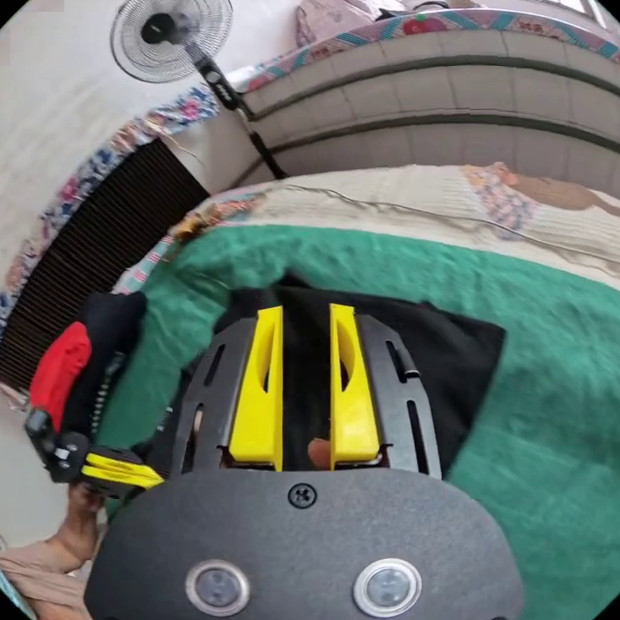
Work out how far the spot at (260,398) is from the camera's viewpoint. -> It's about 7.3 cm away.
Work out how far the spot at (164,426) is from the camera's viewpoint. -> It's about 33.9 cm away.
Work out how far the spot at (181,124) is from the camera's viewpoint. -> It's about 84.8 cm away.
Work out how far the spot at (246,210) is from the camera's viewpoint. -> It's about 66.8 cm away.
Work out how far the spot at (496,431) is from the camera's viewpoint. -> It's about 16.9 cm away.
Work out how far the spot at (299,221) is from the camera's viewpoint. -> It's about 51.2 cm away.
